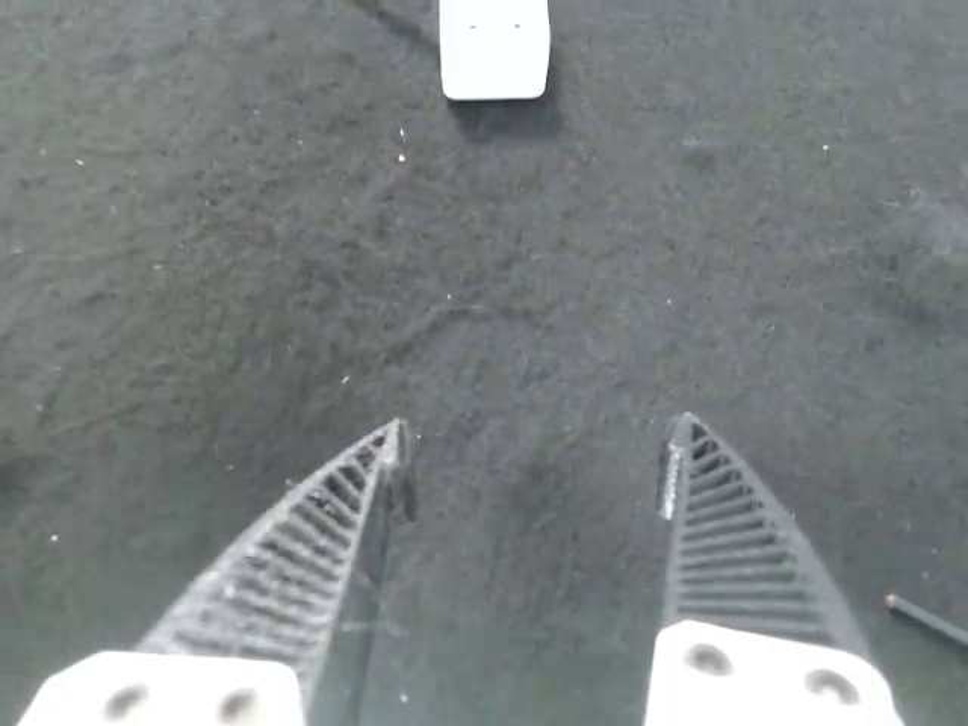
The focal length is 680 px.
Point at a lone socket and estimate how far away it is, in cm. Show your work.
Position in the image: (493, 46)
Opposite edges: (440, 51), (549, 51)
Size in the image = 549 - 440 = 109 px
True size: about 3.0 cm
Distance = focal length * true size / size in the image = 680 * 3.0 / 109 = 18.7 cm
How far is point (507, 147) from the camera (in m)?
0.197
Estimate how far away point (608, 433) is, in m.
0.171
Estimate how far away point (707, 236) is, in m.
0.188
